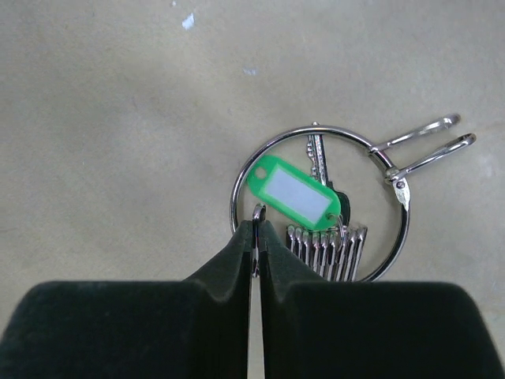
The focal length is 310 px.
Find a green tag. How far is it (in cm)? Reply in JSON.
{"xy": [285, 187], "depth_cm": 15.1}
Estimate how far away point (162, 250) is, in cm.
16.9
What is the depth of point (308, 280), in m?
0.079
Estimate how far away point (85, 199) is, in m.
0.170
